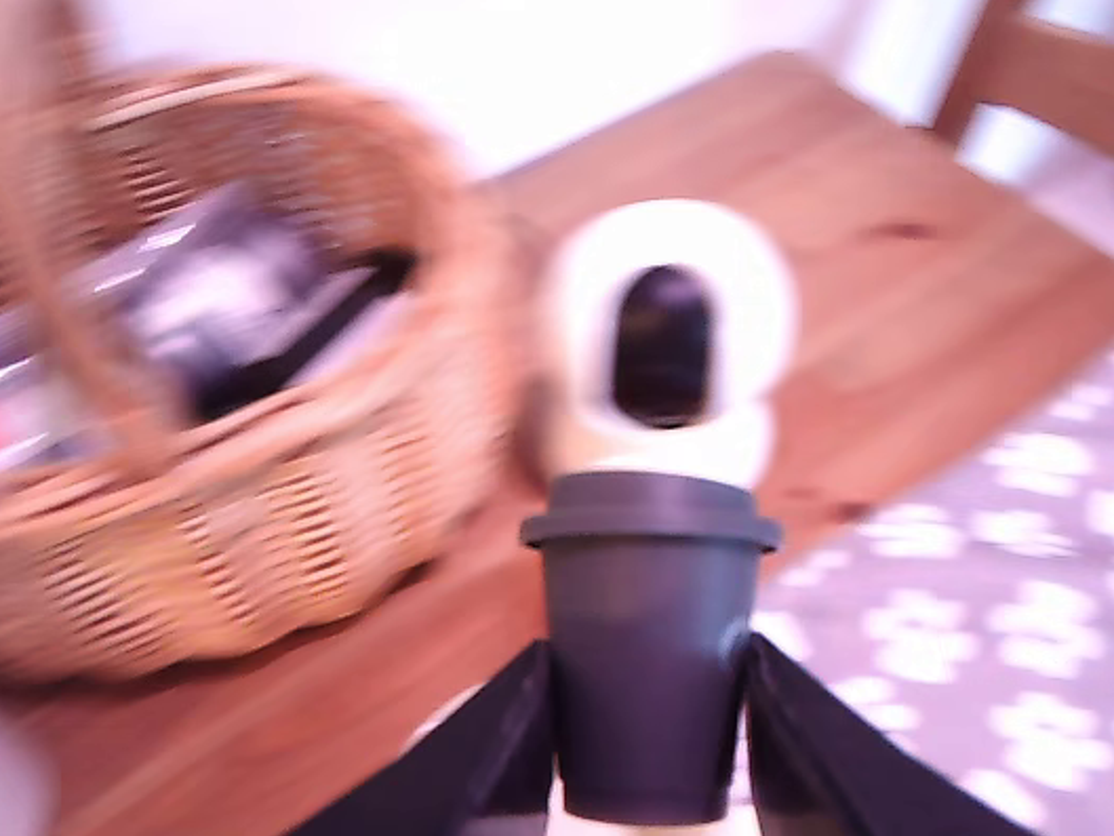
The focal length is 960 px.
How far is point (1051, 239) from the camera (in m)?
0.47
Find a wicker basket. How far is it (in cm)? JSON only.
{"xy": [217, 538], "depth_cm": 26.4}
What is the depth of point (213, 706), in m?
0.33
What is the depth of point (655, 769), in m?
0.11
